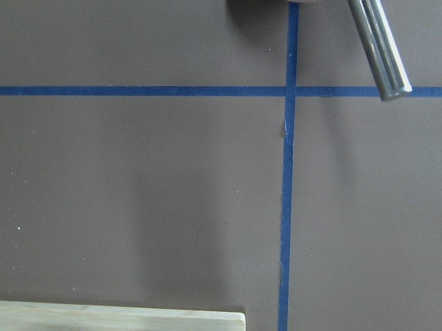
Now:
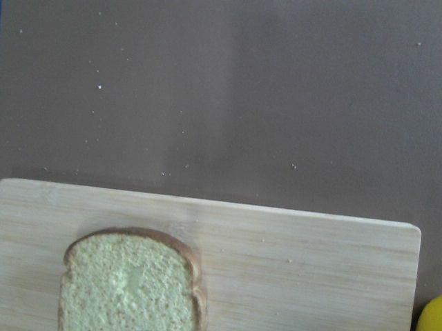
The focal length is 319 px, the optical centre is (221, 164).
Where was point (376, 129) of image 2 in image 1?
[216, 249]
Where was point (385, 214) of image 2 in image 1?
[228, 306]
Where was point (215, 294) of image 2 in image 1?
out of view
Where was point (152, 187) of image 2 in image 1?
[67, 298]
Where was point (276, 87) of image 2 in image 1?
[146, 224]
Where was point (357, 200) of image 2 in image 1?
[209, 298]
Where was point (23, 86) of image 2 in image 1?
out of view
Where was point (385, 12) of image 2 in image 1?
[213, 171]
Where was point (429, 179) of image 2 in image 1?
[253, 281]
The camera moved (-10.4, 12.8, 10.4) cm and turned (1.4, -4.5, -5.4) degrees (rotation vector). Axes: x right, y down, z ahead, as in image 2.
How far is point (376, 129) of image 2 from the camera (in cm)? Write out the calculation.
Same point in image 1: (216, 249)
Lens distortion: small
Corrected for the turn = (216, 249) rotated by (-1.4, 4.5, 5.4) degrees = (233, 258)
Shift in x = 233 - 376 = -143 px
Pixels from centre = 233 - 221 = 12 px
Depth = (focal length * move right - pixels from centre * move ahead) / shift = (319 * (-10.4) - 12 * 10.4) / (-143) = (-3317.6 - 124.8) / (-143) = -3442.4 / (-143) = 24.1 cm
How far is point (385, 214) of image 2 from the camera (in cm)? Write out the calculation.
Same point in image 1: (228, 306)
Lens distortion: small
Corrected for the turn = (228, 306) rotated by (-1.4, 4.5, 5.4) degrees = (239, 317)
Shift in x = 239 - 385 = -146 px
Pixels from centre = 239 - 221 = 18 px
Depth = (focal length * move right - pixels from centre * move ahead) / shift = (319 * (-10.4) - 18 * 10.4) / (-146) = (-3317.6 - 187.2) / (-146) = -3504.8 / (-146) = 24.0 cm
